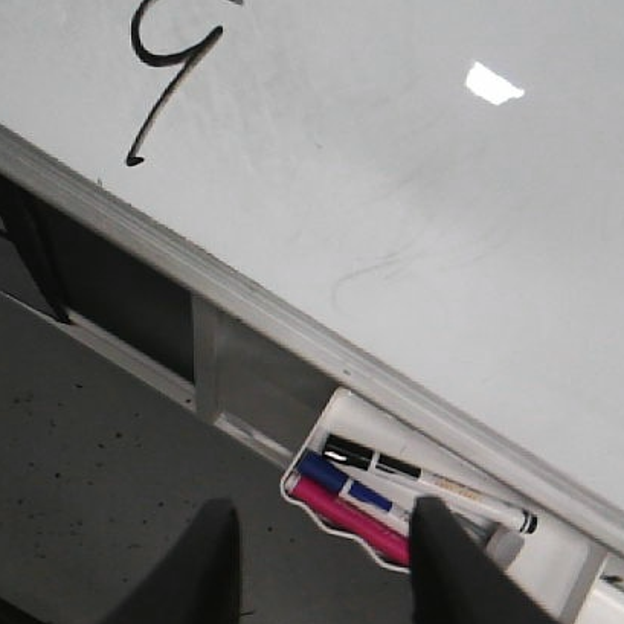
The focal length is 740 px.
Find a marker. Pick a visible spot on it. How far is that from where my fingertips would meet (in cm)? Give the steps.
Where the fingertips would meet: pixel (337, 549), depth ~ 11.7 cm
Marker: pixel (342, 450), depth ~ 47.8 cm
Forward = object depth - fingertip depth = 47.8 - 11.7 = 36.1 cm
Right of the fingertips ~ 0.6 cm
Down from the fingertips ~ 3.5 cm
Distance = sqrt(forward**2 + right**2 + down**2) = sqrt(36.1**2 + 0.6**2 + 3.5**2) = 36.3 cm
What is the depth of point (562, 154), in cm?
27.5
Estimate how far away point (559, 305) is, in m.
0.30
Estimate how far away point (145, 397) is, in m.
1.16
